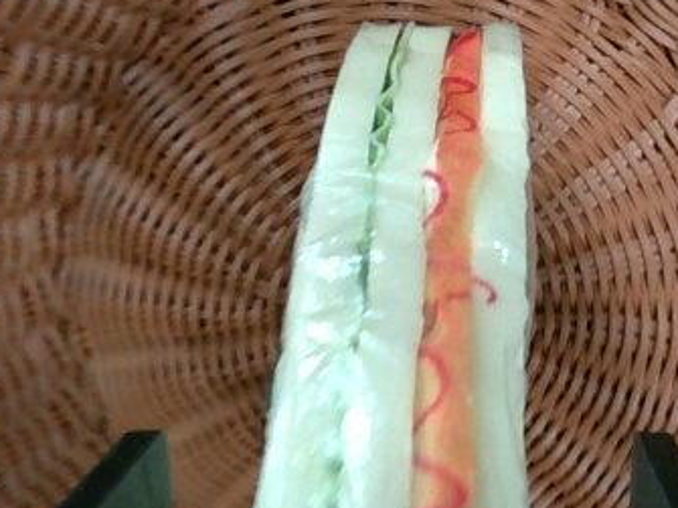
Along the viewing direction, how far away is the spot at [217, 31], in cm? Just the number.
24.2
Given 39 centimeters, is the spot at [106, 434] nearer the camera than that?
Yep.
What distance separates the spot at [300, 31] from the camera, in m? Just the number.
0.237
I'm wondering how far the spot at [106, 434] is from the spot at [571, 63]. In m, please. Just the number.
0.191
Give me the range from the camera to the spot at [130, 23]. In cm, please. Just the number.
23.6
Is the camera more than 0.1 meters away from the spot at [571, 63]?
Yep.
